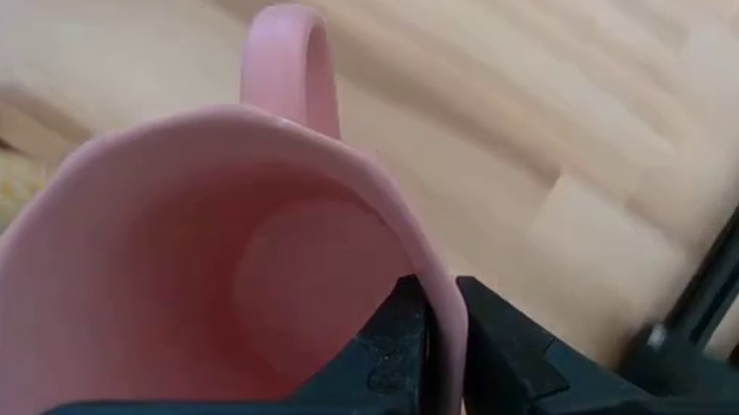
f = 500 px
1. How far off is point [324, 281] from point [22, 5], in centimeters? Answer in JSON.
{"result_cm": 30.5}
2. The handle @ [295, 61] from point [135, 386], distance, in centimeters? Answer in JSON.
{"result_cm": 8.4}
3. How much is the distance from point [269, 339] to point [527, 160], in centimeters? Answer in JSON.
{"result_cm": 22.7}
